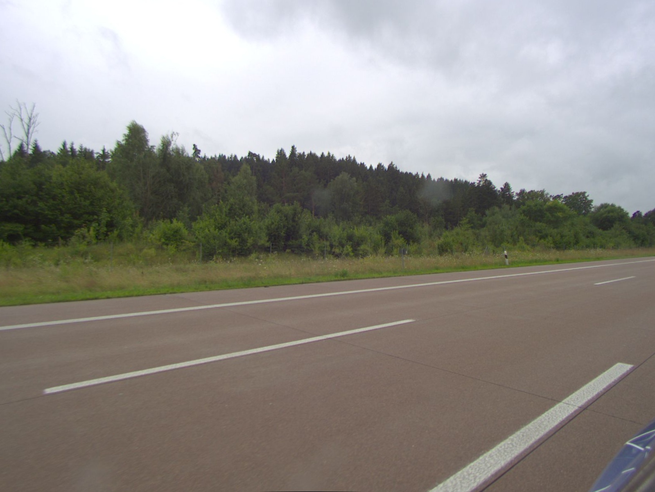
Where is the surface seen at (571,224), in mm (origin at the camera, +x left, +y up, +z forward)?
(-45935, 4007, 78341)

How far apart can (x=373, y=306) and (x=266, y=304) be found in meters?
2.48

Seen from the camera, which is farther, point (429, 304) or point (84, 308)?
point (429, 304)

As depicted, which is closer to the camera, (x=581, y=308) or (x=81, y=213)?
(x=581, y=308)

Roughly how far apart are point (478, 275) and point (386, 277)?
15.0ft

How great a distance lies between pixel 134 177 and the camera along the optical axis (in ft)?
144

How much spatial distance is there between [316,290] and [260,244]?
2219 cm

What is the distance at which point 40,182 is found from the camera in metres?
30.6

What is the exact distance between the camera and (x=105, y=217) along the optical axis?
3038 cm

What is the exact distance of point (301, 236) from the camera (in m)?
38.6

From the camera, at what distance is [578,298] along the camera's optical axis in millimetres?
11278

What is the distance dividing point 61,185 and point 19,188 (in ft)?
9.29

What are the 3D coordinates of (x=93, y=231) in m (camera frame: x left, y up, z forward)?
(16.97, 1.02, 28.81)

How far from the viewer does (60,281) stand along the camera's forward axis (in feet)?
46.8

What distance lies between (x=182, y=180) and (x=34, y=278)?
32.0 meters

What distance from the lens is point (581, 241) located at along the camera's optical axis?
79308 mm

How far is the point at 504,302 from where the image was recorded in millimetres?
10220

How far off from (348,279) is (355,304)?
20.4 feet

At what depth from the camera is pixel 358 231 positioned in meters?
42.2

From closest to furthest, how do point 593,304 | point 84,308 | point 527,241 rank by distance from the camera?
1. point 84,308
2. point 593,304
3. point 527,241

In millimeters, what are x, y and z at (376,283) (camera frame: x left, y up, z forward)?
(-1771, -1297, 14724)

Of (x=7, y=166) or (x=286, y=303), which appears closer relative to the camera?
(x=286, y=303)

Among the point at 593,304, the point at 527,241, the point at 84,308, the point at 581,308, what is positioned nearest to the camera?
the point at 84,308
